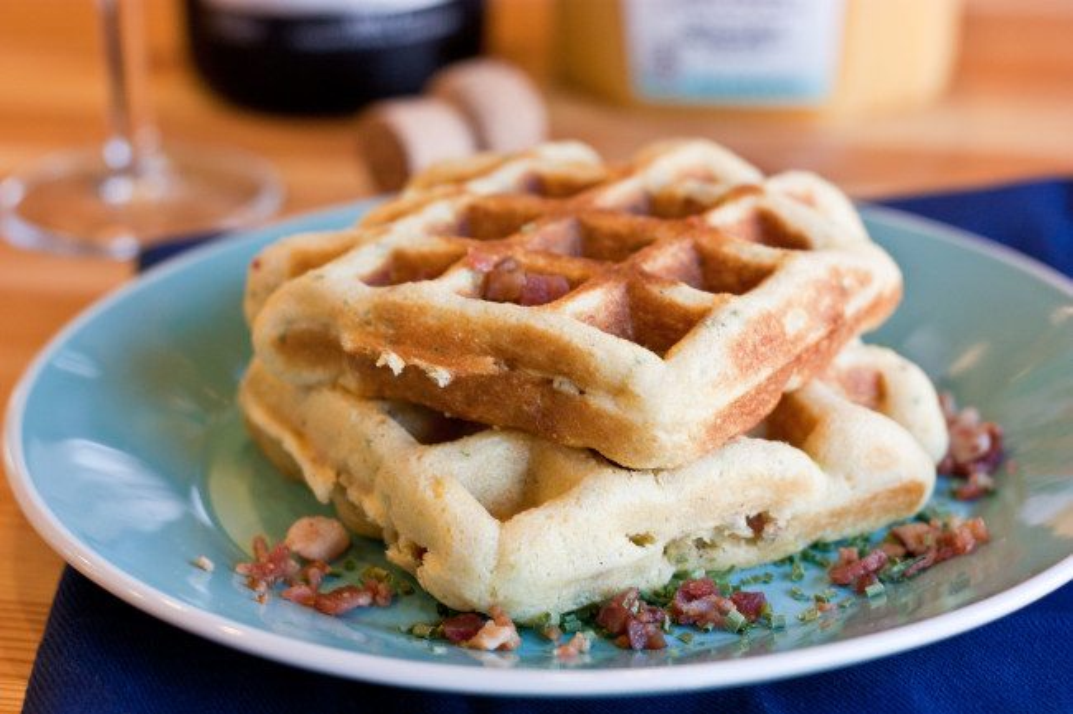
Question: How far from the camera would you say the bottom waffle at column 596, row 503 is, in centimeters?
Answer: 39.0 centimeters

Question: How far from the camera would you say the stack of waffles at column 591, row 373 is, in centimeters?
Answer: 39.4 centimeters

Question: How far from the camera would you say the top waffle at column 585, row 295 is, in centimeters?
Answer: 41.2 centimeters

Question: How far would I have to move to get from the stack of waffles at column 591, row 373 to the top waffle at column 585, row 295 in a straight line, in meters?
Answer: 0.024 meters

